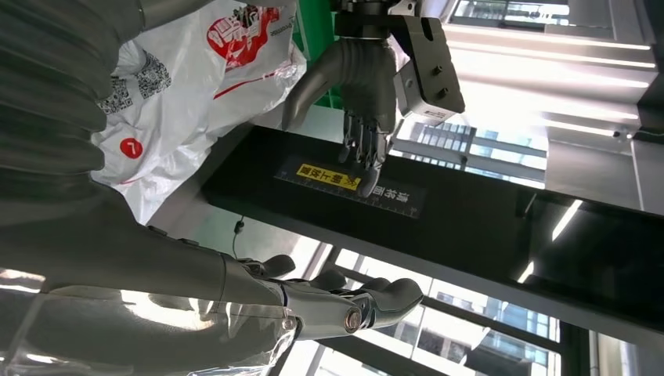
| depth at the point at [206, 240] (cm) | 51 |
